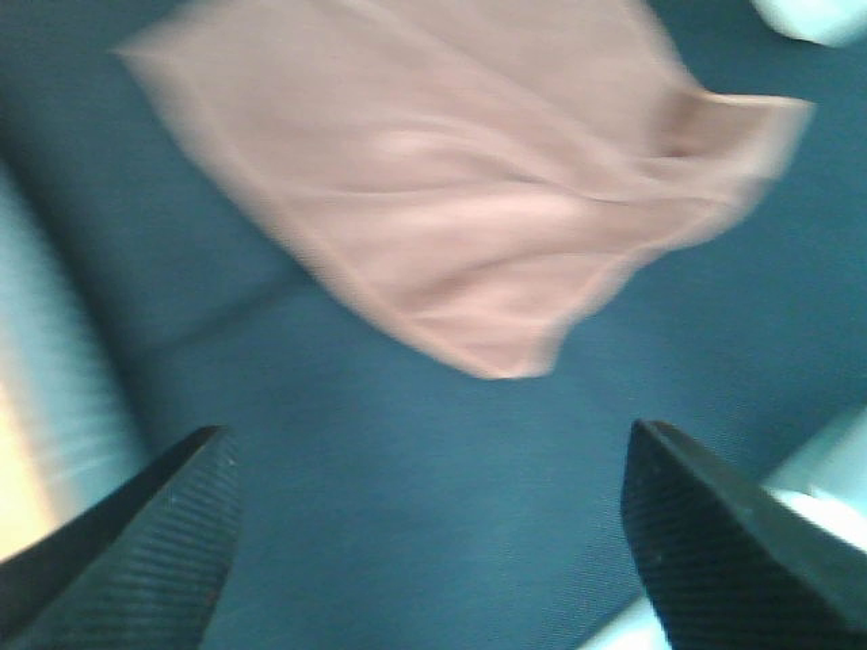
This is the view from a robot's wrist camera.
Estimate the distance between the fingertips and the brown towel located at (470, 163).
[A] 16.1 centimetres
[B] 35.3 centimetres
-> [B]
